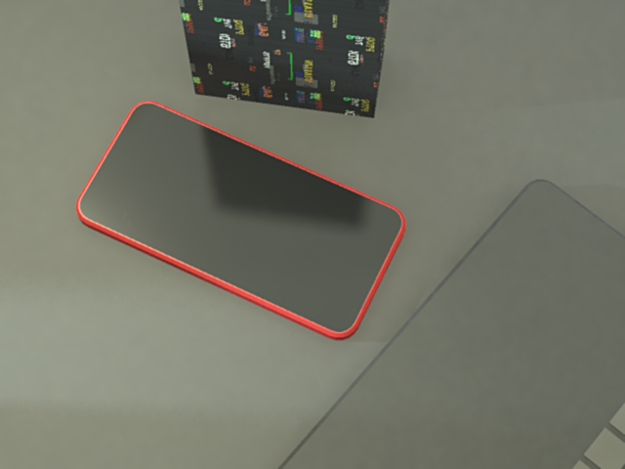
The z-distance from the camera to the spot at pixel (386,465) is 58 cm.
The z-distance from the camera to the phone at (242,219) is 62 cm.
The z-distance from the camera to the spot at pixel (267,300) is 61 cm.
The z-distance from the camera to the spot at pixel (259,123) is 65 cm.
